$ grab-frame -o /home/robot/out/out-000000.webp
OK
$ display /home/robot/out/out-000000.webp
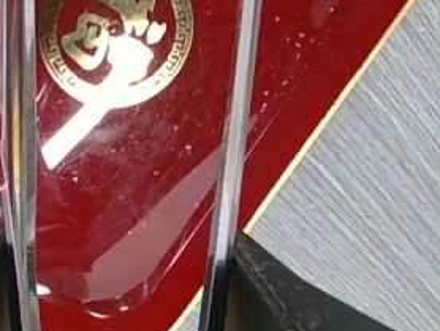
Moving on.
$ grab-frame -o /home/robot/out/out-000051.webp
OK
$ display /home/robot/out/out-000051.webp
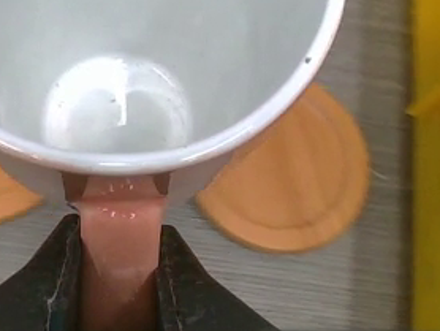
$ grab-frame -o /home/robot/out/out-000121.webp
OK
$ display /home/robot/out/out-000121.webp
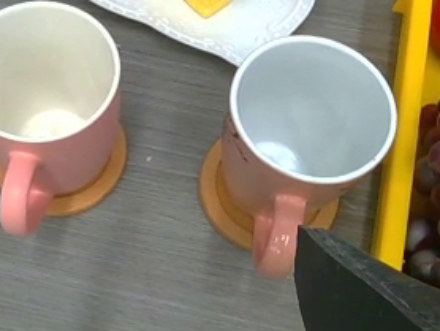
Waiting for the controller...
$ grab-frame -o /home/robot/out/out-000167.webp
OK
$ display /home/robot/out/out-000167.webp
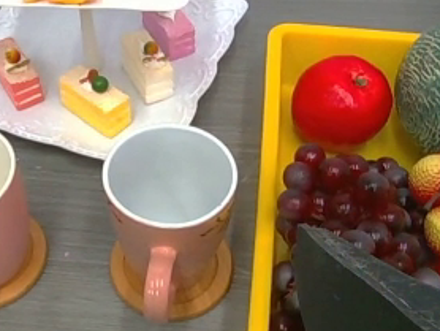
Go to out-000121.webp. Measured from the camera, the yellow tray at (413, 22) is 0.399 m away.
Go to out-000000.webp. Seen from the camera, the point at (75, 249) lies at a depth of 0.247 m.
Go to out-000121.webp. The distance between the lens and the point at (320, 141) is 0.376 m.
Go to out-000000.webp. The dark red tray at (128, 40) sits 0.217 m from the camera.
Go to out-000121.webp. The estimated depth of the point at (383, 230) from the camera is 0.343 m.
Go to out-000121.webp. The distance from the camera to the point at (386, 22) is 0.476 m.
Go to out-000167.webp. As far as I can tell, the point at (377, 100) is 0.492 m from the camera.
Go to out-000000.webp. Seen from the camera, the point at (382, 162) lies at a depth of 0.284 m.
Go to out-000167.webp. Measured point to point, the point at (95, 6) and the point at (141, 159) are 0.115 m apart.
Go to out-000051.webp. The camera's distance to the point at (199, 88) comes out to 0.158 m.
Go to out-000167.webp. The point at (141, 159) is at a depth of 0.407 m.
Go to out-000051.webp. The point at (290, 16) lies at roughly 0.121 m from the camera.
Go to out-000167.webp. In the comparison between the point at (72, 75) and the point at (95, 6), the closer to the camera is the point at (95, 6).
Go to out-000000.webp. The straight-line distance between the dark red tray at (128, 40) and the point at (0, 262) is 0.119 m.
